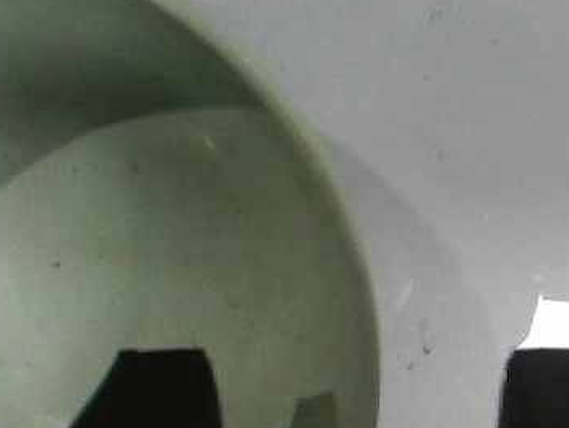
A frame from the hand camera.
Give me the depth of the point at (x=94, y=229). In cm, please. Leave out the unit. 19.9
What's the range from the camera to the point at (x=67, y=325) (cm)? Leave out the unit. 20.6
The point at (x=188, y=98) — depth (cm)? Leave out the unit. 18.3
